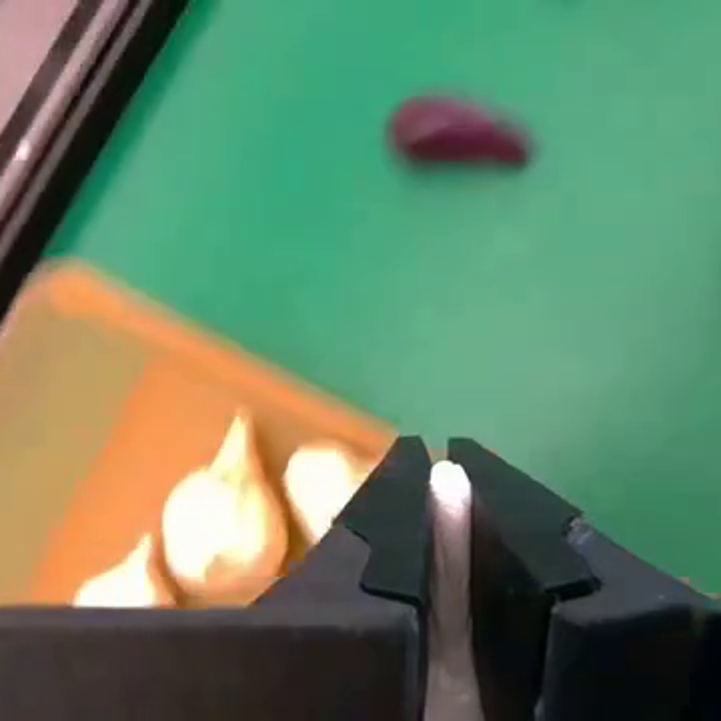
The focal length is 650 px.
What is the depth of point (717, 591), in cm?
21.9
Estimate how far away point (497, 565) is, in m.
0.072
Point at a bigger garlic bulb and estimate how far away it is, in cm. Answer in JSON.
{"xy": [223, 513], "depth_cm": 23.8}
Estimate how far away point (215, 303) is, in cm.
29.5
